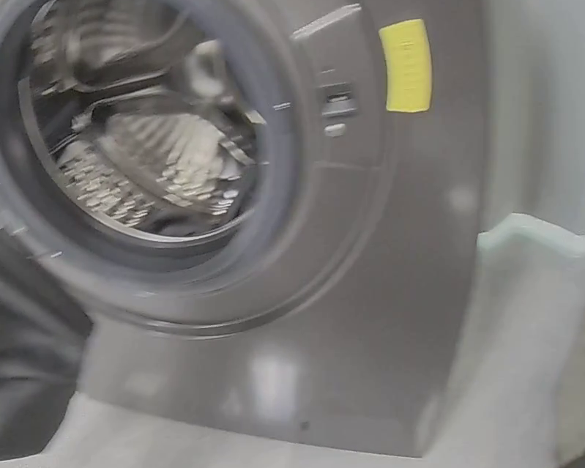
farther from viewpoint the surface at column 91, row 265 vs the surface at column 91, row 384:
The surface at column 91, row 384
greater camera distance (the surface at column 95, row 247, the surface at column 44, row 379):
The surface at column 95, row 247
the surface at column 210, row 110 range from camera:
23.2 inches
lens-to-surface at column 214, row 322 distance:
16.2 inches
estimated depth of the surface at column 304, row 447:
20.7 inches
